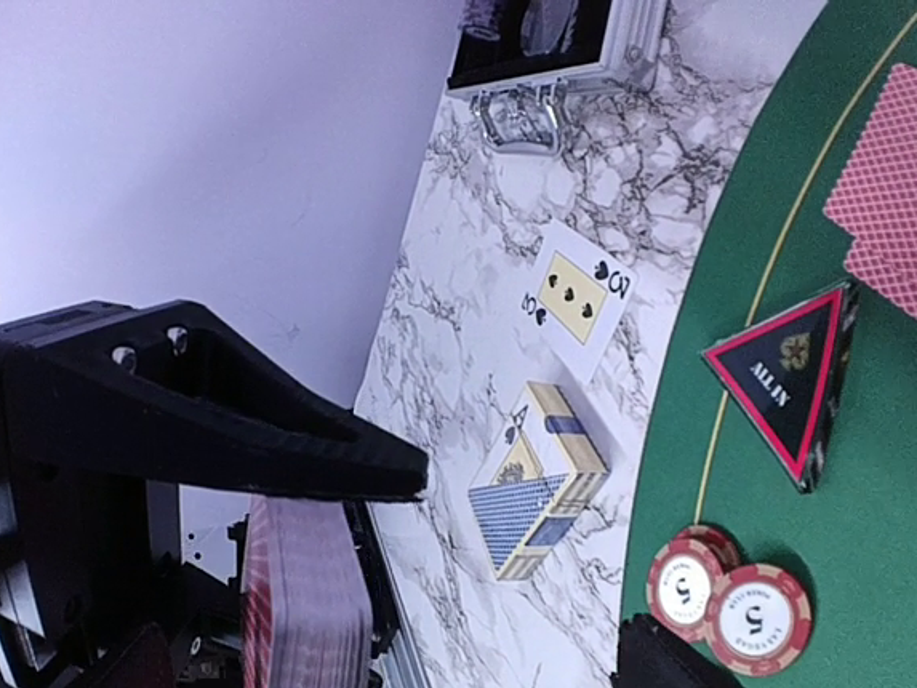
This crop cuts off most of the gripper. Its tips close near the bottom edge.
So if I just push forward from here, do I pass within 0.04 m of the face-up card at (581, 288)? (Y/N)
N

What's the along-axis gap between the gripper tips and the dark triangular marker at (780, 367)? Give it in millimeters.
about 74 mm

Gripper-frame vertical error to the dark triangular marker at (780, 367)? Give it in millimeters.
26 mm up

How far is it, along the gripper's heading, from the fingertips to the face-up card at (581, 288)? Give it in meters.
about 0.208 m

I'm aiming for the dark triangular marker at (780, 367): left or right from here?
right

